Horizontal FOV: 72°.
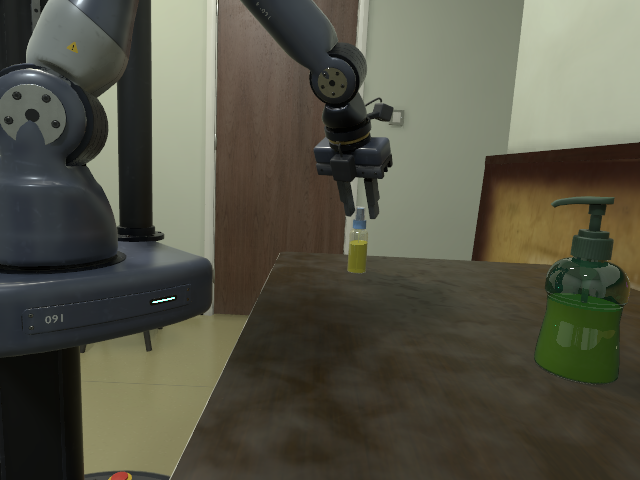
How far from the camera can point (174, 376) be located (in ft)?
6.326

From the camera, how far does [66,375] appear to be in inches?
29.61

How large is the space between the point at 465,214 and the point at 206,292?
2297mm

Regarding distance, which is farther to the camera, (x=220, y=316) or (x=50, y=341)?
(x=220, y=316)

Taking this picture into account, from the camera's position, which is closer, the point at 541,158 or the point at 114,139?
the point at 541,158

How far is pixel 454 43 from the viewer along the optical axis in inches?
98.46

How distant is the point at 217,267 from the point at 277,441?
2502mm

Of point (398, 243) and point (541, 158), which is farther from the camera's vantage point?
point (398, 243)

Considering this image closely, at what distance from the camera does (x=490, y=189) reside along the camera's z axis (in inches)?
55.74

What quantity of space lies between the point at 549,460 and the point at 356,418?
0.394 ft

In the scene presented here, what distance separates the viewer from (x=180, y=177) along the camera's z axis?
261.6 centimetres

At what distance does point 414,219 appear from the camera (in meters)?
2.655

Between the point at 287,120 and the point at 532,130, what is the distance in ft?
5.187

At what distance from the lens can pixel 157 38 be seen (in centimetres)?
249.6

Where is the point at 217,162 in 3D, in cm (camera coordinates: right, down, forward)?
(-60.3, -45.6, 260.4)

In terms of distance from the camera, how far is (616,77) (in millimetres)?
904

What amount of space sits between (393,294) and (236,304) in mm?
2228

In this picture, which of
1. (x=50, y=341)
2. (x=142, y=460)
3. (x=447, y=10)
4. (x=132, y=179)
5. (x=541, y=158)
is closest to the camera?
(x=50, y=341)

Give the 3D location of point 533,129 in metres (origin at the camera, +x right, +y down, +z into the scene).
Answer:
(0.602, -0.312, 1.248)

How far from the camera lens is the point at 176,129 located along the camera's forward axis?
8.441ft

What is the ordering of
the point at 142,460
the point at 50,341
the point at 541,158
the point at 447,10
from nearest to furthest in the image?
the point at 50,341 → the point at 541,158 → the point at 142,460 → the point at 447,10

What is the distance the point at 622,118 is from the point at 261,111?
1.989 m

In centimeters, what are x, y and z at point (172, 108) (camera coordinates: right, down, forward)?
(-85.2, -75.9, 255.5)
